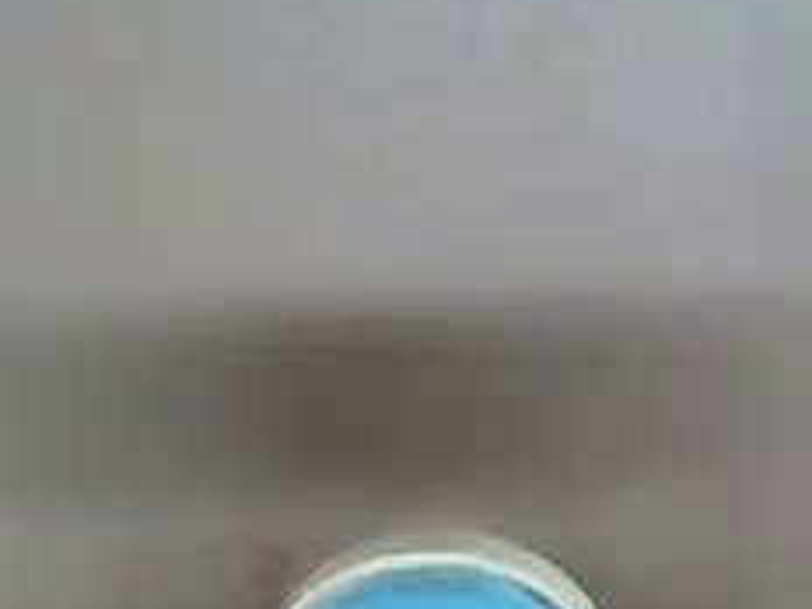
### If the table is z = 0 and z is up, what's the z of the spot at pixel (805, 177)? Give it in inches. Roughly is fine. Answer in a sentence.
Relative to the table, the height of the spot at pixel (805, 177) is 0 in.

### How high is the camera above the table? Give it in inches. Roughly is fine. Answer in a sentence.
The lens's height over the table is 9 in.

